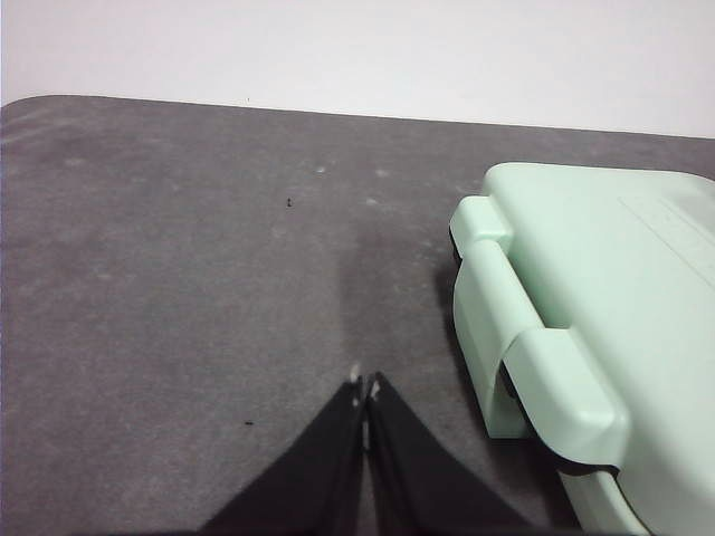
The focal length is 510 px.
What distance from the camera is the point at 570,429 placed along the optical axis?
175 millimetres

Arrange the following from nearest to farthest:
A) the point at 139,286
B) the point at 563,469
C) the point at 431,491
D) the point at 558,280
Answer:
the point at 431,491, the point at 563,469, the point at 558,280, the point at 139,286

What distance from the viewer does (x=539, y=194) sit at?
0.299m

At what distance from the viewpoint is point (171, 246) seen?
377 mm

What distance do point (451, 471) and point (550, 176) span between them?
0.923ft

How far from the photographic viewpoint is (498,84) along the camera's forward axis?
2.234 feet

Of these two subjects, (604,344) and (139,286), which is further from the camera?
(139,286)

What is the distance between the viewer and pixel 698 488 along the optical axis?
14.9 cm

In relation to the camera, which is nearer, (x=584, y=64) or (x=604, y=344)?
(x=604, y=344)

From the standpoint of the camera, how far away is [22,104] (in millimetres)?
614

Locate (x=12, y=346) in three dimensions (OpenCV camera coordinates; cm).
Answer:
(-19.4, 4.3, 27.9)

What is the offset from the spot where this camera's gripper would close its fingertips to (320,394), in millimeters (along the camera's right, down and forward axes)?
(-25, 37, 145)

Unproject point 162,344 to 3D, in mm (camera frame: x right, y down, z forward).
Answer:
(-116, 43, 289)

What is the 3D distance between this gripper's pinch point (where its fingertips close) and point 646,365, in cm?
11.5

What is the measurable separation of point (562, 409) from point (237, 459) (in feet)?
0.470

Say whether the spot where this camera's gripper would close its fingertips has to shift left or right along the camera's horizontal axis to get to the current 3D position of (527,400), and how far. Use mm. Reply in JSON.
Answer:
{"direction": "right", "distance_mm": 62}

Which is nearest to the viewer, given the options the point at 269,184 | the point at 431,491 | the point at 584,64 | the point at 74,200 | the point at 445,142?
the point at 431,491

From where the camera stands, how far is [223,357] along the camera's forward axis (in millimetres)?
285

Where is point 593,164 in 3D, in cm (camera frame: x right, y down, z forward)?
(27.0, -12.3, 60.5)

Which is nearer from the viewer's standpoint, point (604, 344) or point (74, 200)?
point (604, 344)

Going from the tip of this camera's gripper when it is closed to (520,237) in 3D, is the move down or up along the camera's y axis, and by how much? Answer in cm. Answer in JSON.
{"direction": "up", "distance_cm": 4.6}

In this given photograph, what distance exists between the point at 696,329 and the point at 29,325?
13.27 inches

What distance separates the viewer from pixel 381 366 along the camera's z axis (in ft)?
0.952

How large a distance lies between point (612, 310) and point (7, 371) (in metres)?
0.295

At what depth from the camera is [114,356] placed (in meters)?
0.279

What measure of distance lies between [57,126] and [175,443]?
471 millimetres

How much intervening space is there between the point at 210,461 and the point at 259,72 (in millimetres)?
544
